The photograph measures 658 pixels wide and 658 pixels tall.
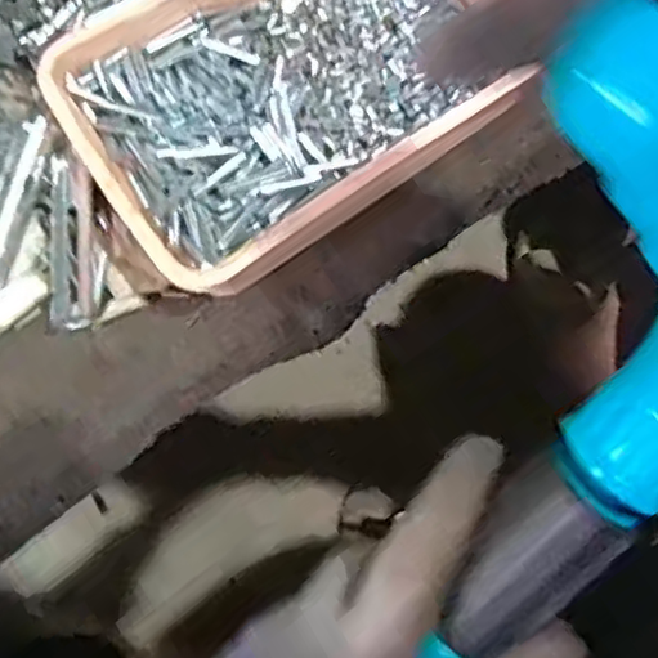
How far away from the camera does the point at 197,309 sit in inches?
13.60

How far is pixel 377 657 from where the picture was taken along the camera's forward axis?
0.234m

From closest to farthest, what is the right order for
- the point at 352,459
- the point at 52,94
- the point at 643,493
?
the point at 643,493 → the point at 52,94 → the point at 352,459

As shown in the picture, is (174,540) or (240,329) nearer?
(240,329)

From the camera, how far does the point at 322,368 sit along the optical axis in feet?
3.041

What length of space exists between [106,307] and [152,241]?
46 mm

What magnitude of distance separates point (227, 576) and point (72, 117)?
0.646 metres

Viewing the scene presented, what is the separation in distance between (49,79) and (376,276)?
167 mm

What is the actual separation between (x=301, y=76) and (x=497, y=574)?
22.9 centimetres

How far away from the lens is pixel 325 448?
926 millimetres

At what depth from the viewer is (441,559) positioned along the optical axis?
24.3cm

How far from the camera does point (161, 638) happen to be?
81.4 cm

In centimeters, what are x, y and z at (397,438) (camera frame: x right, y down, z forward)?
(7.7, 11.6, 92.7)

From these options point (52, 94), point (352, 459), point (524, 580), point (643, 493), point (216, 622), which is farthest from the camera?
point (352, 459)

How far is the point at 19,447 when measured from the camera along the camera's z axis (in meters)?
0.338

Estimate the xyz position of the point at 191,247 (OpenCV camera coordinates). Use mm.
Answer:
(-56, -34, 325)

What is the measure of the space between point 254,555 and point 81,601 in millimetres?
174

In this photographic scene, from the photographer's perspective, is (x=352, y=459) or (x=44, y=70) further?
(x=352, y=459)

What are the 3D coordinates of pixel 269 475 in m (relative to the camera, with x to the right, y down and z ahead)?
(-0.064, 0.154, 0.921)

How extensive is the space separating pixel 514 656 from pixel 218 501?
688mm

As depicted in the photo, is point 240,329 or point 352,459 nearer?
point 240,329

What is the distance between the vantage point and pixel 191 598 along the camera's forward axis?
86.3 centimetres

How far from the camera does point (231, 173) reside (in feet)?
1.124
